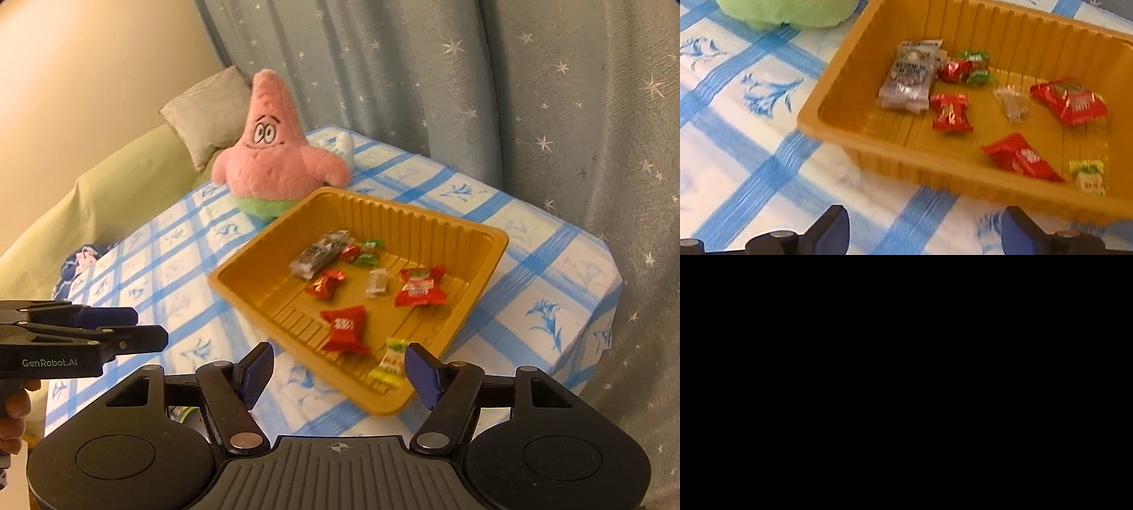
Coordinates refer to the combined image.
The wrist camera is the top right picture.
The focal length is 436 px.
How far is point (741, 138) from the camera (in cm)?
35.0
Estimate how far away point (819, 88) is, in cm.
30.7
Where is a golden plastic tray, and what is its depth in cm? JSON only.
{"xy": [843, 112], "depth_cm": 33.0}
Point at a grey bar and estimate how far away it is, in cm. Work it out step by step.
Pixel: (911, 75)
Opposite edges: (891, 67), (933, 80)
Apparent size = √((933 − 891)² + (80 − 67)²) = 44 px
Real size ≈ 4.1 cm
Depth = focal length × real size / apparent size = 436 × 4.1 / 44 = 40.6 cm
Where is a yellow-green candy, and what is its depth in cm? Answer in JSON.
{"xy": [1089, 176], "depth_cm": 34.1}
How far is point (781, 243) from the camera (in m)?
0.097
